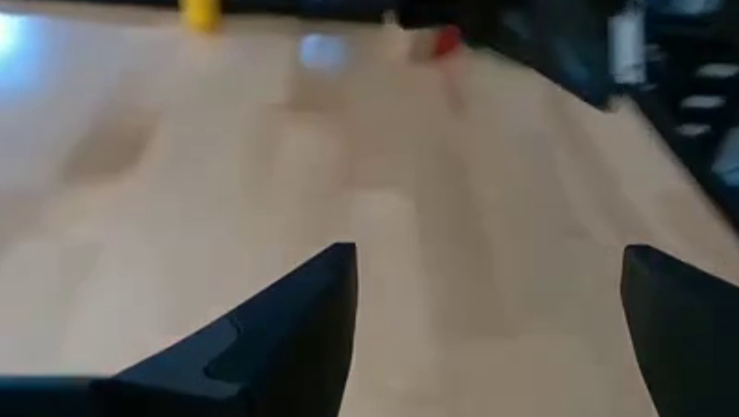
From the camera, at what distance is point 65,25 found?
56.8 centimetres

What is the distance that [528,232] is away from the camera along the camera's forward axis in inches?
15.28

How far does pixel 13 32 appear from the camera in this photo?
1.803ft

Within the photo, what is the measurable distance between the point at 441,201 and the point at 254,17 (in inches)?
13.04

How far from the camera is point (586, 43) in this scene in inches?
6.31

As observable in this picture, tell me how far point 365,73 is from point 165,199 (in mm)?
231

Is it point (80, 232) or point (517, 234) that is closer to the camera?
point (80, 232)

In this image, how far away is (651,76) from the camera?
68.6 cm

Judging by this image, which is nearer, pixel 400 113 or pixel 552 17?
pixel 552 17

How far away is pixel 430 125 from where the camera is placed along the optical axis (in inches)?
19.04

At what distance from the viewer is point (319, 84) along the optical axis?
522mm

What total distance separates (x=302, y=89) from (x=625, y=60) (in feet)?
1.098

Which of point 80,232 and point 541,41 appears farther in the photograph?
point 80,232

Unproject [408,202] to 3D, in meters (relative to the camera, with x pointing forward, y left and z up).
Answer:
(0.404, -0.027, 0.004)

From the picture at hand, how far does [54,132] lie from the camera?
436 mm

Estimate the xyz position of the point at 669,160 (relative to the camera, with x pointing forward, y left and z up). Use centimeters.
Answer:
(47.3, -24.8, 3.9)

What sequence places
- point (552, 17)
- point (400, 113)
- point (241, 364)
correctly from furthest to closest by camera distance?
1. point (400, 113)
2. point (552, 17)
3. point (241, 364)

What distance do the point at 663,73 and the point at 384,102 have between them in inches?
15.40

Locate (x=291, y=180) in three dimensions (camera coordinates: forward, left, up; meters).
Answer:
(0.413, 0.051, 0.019)

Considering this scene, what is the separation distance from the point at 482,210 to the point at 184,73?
28.4 centimetres

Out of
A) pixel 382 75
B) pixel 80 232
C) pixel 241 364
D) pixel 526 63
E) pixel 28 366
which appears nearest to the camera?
pixel 241 364

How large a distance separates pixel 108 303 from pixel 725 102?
2.345ft

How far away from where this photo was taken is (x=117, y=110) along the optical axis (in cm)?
46.4
